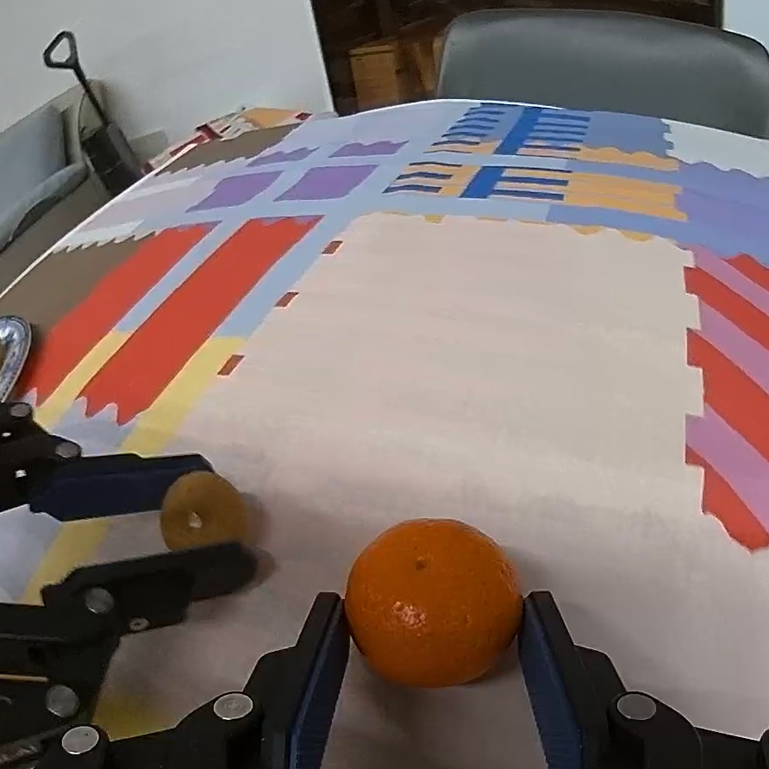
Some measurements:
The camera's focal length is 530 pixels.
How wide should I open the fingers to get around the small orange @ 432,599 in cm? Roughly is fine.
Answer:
4 cm
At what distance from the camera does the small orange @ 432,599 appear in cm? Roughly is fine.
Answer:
10 cm
